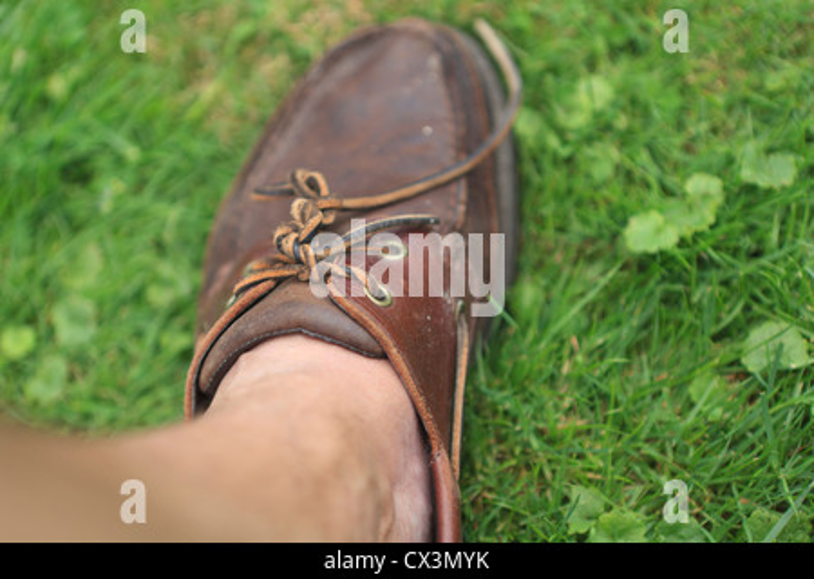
Check whether the width of the brown leather shoe located at (400, 183) is under 0.2 m.
=> Yep.
